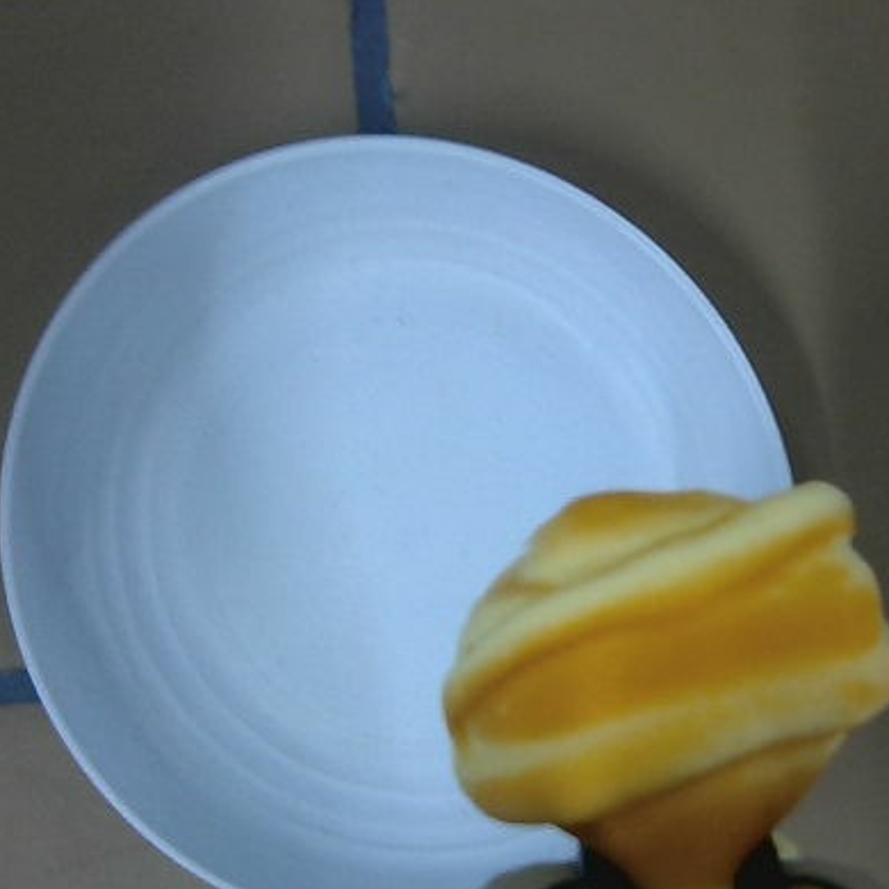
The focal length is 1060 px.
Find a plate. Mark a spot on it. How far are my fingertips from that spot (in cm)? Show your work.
Where the fingertips would meet: at (661, 817), depth ≈ 16.0 cm
Plate: at (313, 400), depth ≈ 28.4 cm
Ahead = object depth − fingertip depth = 28.4 − 16.0 = 12.4 cm
Right of the fingertips ≈ -8.4 cm
Down from the fingertips ≈ -6.7 cm
Distance = √(ahead² + right² + down²) = √(12.4² + (-8.4)² + (-6.7)²) = 16.4 cm
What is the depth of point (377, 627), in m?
0.291
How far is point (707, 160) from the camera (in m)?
0.271
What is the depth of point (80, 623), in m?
0.280
